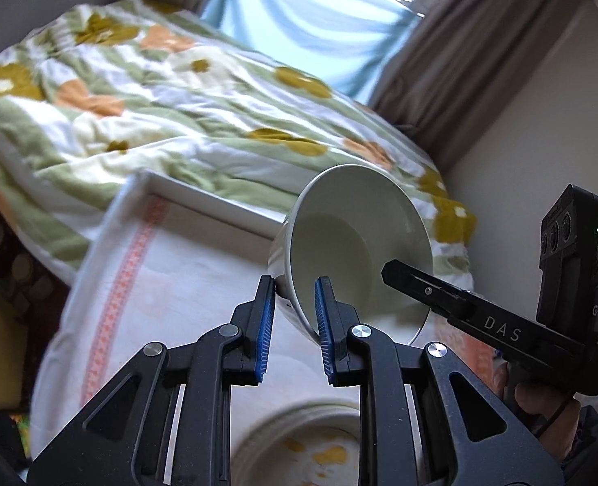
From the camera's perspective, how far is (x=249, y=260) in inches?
10.76

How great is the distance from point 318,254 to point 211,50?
35.84 inches

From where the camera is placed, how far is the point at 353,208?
0.537 ft

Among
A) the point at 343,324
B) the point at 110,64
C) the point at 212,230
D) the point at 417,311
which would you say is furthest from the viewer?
the point at 110,64

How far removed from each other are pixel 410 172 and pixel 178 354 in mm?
1037

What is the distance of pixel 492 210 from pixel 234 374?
1223mm

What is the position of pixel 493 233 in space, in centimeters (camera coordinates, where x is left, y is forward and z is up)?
(-85.1, 85.1, 1.9)

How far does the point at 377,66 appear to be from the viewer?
105.7 centimetres

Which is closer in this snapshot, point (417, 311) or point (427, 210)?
point (417, 311)

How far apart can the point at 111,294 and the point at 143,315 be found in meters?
0.038

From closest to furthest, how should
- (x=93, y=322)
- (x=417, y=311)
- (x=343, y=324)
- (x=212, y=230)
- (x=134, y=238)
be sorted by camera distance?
1. (x=343, y=324)
2. (x=417, y=311)
3. (x=93, y=322)
4. (x=134, y=238)
5. (x=212, y=230)

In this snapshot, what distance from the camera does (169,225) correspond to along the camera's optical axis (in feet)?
0.804

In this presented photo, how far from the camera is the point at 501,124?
86.8 centimetres

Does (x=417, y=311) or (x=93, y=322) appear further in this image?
(x=93, y=322)

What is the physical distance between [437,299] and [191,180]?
49.7 cm

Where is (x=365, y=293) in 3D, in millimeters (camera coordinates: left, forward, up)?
(-48, 177, -38)

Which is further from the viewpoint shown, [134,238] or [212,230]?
[212,230]

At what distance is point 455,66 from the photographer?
76.4 centimetres

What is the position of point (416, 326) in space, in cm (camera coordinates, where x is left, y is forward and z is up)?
(-7.2, 13.7, -5.3)

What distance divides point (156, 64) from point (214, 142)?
448 mm

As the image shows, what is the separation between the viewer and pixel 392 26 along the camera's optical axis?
83.8 centimetres

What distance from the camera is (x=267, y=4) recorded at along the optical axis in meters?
0.805

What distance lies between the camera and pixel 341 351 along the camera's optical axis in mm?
76
